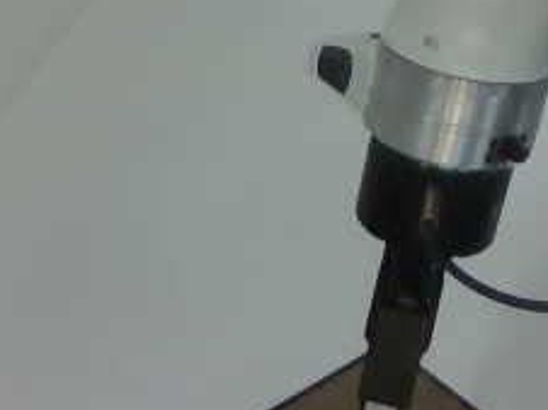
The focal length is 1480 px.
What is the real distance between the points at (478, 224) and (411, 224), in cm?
3.4
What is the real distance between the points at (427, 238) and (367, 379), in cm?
7.7
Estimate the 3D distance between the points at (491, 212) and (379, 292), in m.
0.07
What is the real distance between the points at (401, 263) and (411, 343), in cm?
4.3
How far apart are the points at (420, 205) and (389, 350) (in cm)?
7.4
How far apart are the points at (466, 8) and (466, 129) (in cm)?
6.0
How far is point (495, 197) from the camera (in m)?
0.74
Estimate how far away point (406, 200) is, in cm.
73.4
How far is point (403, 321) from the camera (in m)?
0.73
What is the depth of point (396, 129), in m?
0.72
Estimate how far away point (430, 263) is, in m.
0.74
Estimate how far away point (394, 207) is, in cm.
74.0
